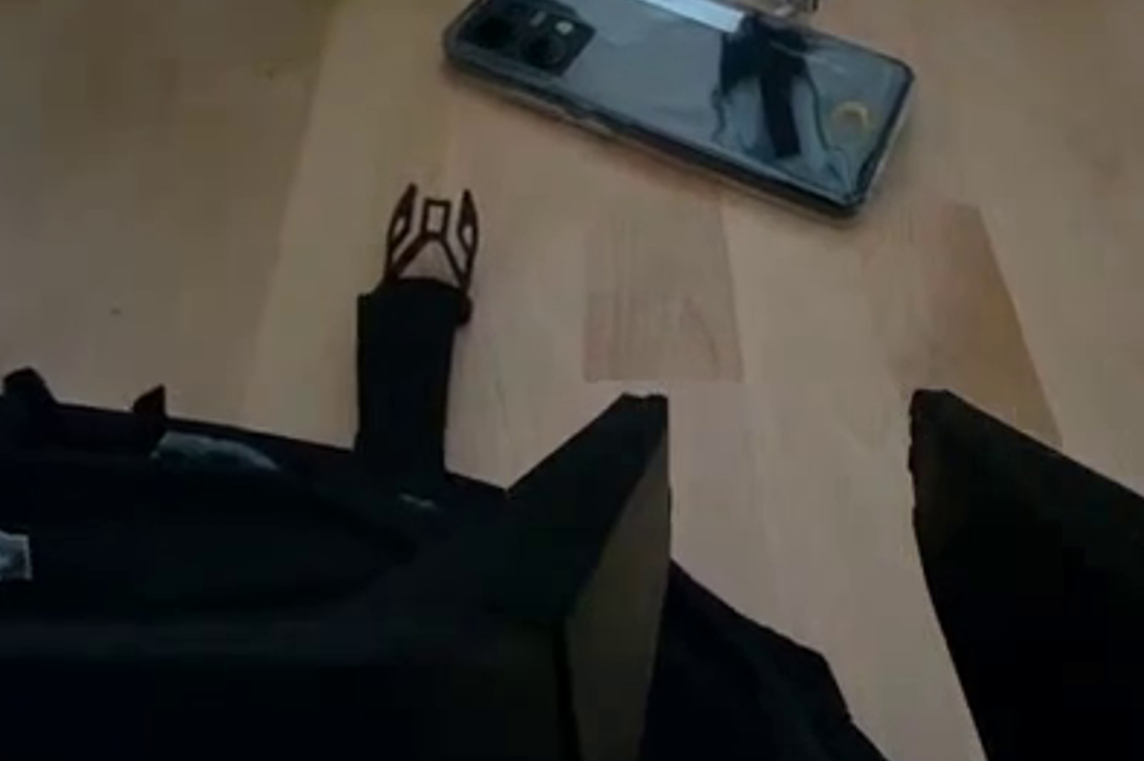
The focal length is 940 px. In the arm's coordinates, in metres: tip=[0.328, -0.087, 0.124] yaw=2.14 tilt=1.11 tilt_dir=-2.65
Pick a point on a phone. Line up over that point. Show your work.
Phone: at (677, 39)
Spot straight below the gripper: (663, 739)
Error right in the image ≈ -0.003 m
Error up in the image ≈ 0.225 m
Image right, in the arm's axes = (cos(yaw), sin(yaw)) = (cos(2.14), sin(2.14)) = (-0.539, 0.842)
Image up, in the arm's axes = (-sin(yaw), cos(yaw)) = (-0.842, -0.539)
Move = error right × image right + error up × image up = -0.003 × (-0.539, 0.842) + 0.225 × (-0.842, -0.539) = (-0.188, -0.124) m
New position = tip + move = (0.328, -0.087) + (-0.188, -0.124) = (0.140, -0.211) m
Distance to move = √((-0.188)² + (-0.124)²) = 0.225 m
Lined up already (within 0.02 m)? 0.225 ≥ 0.02, so no
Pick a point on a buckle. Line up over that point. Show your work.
Buckle: at (425, 257)
Spot straight below the gripper: (663, 739)
Error right in the image ≈ -0.072 m
Error up in the image ≈ 0.125 m
Image right, in the arm's axes = (cos(yaw), sin(yaw)) = (cos(2.14), sin(2.14)) = (-0.539, 0.842)
Image up, in the arm's axes = (-sin(yaw), cos(yaw)) = (-0.842, -0.539)
Move = error right × image right + error up × image up = -0.072 × (-0.539, 0.842) + 0.125 × (-0.842, -0.539) = (-0.066, -0.128) m
New position = tip + move = (0.328, -0.087) + (-0.066, -0.128) = (0.262, -0.215) m
Distance to move = √((-0.066)² + (-0.128)²) = 0.144 m
Lined up already (within 0.02 m)? 0.144 ≥ 0.02, so no
